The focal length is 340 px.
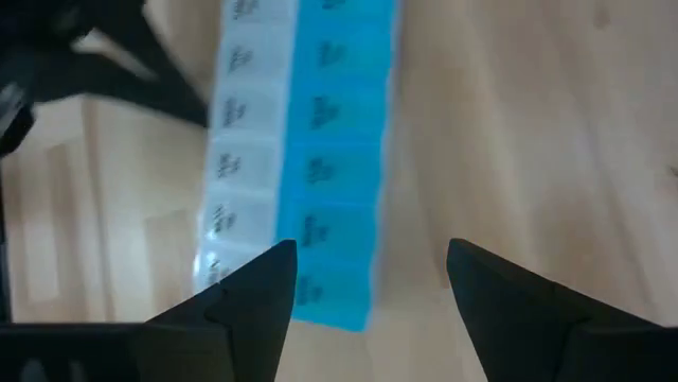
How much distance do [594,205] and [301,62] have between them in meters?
0.141

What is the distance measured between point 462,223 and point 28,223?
1.023 ft

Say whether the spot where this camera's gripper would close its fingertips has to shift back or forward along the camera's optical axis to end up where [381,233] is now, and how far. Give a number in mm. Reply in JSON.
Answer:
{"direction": "forward", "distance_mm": 63}

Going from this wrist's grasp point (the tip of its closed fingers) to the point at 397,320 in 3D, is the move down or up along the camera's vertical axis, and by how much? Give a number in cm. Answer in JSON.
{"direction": "down", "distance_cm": 4.4}

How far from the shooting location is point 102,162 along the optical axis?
0.780 feet

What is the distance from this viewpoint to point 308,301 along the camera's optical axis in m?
0.141

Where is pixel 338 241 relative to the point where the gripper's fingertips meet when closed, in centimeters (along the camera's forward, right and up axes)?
(3.4, -1.1, -0.2)

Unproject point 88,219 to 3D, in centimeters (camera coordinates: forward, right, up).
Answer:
(23.9, -17.7, -1.9)

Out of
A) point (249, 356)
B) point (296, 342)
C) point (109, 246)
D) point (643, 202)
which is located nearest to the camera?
point (249, 356)

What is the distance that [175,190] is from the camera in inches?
8.48

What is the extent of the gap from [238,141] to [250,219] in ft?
0.122

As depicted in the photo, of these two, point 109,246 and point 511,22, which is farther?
point 109,246

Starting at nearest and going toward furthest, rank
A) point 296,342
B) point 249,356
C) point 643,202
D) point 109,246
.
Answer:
1. point 249,356
2. point 643,202
3. point 296,342
4. point 109,246

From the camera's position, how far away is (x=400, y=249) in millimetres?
169

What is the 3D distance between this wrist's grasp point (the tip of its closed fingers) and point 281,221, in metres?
0.054

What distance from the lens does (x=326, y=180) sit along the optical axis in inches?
5.70

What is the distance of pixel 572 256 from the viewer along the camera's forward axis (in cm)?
14.5

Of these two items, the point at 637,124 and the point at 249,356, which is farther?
the point at 637,124

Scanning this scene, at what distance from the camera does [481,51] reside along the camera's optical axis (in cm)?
16.3

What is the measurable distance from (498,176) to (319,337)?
0.120 metres

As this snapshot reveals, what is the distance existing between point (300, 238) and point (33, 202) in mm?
245

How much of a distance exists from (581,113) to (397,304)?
11.9 cm

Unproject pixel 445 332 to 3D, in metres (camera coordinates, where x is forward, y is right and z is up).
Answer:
(0.160, 0.049, -0.065)

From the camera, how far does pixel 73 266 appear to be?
24.0 cm

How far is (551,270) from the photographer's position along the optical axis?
5.81 inches

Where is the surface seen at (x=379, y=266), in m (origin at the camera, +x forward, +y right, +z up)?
(0.171, 0.020, -0.037)
